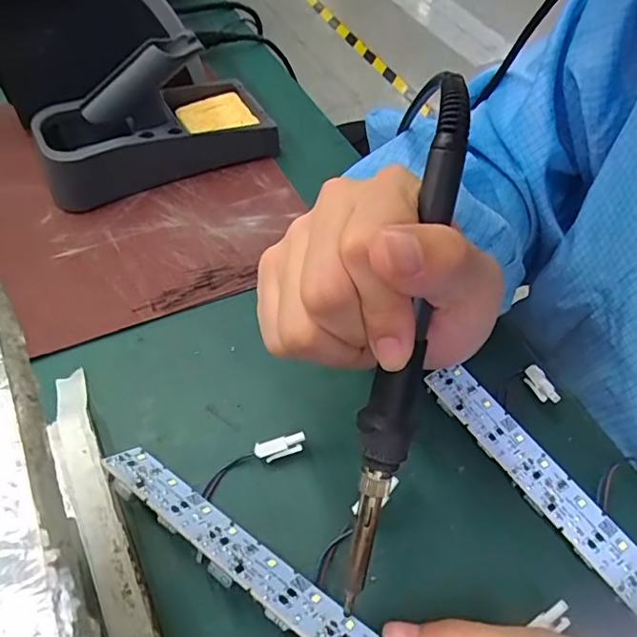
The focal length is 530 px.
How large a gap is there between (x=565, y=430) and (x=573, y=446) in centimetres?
1.2

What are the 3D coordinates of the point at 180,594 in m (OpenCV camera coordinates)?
(-0.062, 0.124, 0.238)

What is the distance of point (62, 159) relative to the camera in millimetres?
355

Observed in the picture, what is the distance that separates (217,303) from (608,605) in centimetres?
25.7

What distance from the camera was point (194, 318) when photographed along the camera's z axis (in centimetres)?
33.3

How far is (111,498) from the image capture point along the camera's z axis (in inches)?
10.13

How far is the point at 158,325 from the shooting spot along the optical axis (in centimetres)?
32.8

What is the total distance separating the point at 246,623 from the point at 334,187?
192 mm

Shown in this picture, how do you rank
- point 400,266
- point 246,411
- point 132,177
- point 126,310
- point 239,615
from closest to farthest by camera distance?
1. point 400,266
2. point 239,615
3. point 246,411
4. point 126,310
5. point 132,177

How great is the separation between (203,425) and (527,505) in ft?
0.56

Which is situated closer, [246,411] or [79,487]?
[79,487]

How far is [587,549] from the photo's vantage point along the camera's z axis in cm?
24.6

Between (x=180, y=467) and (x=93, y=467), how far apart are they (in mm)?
42

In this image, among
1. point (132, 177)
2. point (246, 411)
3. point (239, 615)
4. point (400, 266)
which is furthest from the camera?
point (132, 177)

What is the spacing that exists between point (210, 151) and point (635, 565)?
1.193 ft

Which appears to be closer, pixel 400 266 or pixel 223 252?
pixel 400 266

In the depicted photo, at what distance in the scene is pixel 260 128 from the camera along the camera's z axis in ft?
1.32

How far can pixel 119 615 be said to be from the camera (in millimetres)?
229

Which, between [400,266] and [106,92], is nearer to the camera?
[400,266]

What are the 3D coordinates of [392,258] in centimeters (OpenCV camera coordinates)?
(2.1, -1.7, 15.4)

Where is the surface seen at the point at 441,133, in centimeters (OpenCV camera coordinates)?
(4.2, -6.2, 17.9)

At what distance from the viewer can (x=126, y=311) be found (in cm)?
33.8

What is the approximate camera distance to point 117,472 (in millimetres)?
255
